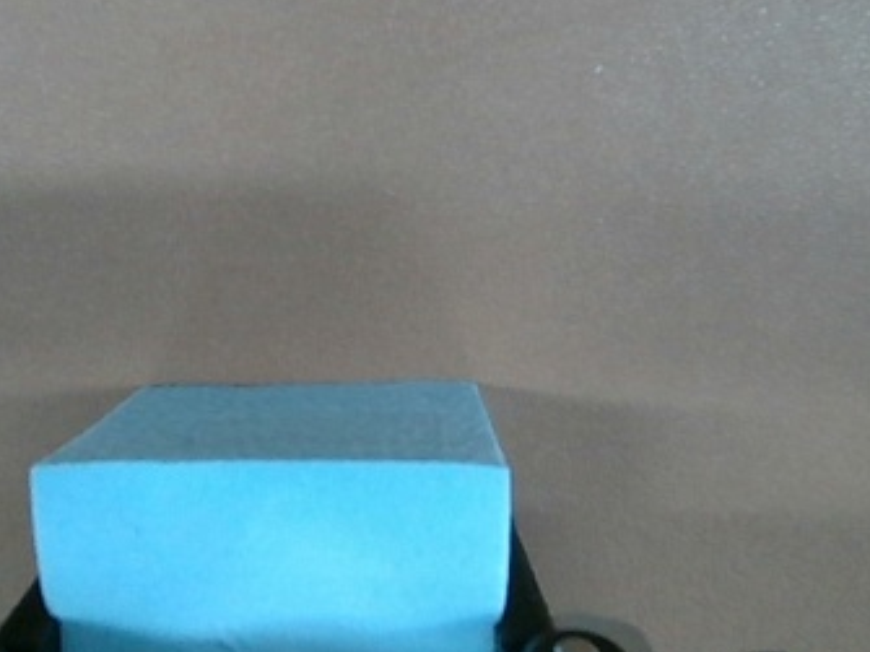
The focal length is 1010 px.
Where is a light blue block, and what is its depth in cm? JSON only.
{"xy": [276, 564], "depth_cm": 12.1}
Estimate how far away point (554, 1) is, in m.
0.17
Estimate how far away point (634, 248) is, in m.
0.17
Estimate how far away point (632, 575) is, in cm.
17.8
